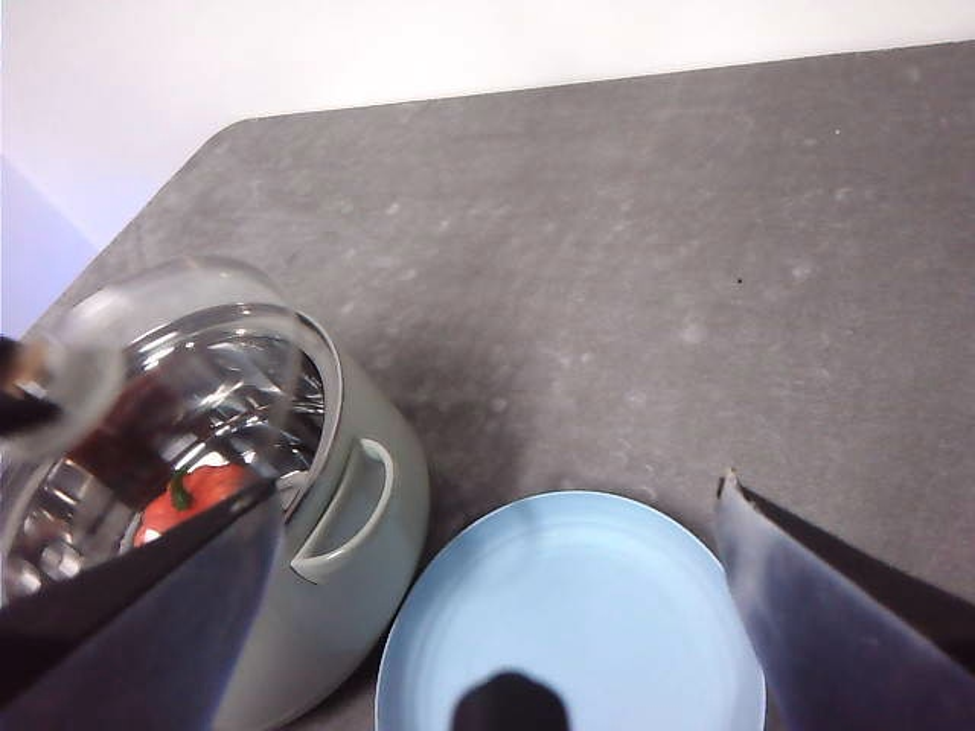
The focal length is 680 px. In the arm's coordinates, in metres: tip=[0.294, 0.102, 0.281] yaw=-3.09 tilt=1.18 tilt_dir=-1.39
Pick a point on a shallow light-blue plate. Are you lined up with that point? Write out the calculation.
Shallow light-blue plate: at (610, 596)
Where the gripper would land if it went straight down: below the picture
Error right in the picture: about -0.012 m
Error up in the picture: about 0.106 m
Picture right, in the arm's axes = (cos(yaw), sin(yaw)) = (cos(-3.09), sin(-3.09)) = (-0.999, -0.052)
Picture up, in the arm's axes = (-sin(yaw), cos(yaw)) = (0.052, -0.999)
Move = error right * picture right + error up * picture up = -0.012 * (-0.999, -0.052) + 0.106 * (0.052, -0.999) = (0.018, -0.105) m
Target = tip + move = (0.294, 0.102) + (0.018, -0.105) = (0.312, -0.003) m
Length of the move = sqrt(0.018^2 + (-0.105)^2) = 0.107 m
Lined up (within 0.02 m)? 0.107 >= 0.02, so no
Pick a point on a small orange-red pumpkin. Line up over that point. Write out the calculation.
Small orange-red pumpkin: at (195, 497)
Where the gripper would land if it went straight down: below the picture
Error right in the picture: about -0.242 m
Error up in the picture: about 0.161 m
Picture right, in the arm's axes = (cos(yaw), sin(yaw)) = (cos(-3.09), sin(-3.09)) = (-0.999, -0.052)
Picture up, in the arm's axes = (-sin(yaw), cos(yaw)) = (0.052, -0.999)
Move = error right * picture right + error up * picture up = -0.242 * (-0.999, -0.052) + 0.161 * (0.052, -0.999) = (0.250, -0.148) m
Target = tip + move = (0.294, 0.102) + (0.250, -0.148) = (0.544, -0.046) m
Length of the move = sqrt(0.250^2 + (-0.148)^2) = 0.291 m
Already lined up (within 0.02 m)? 0.291 >= 0.02, so no
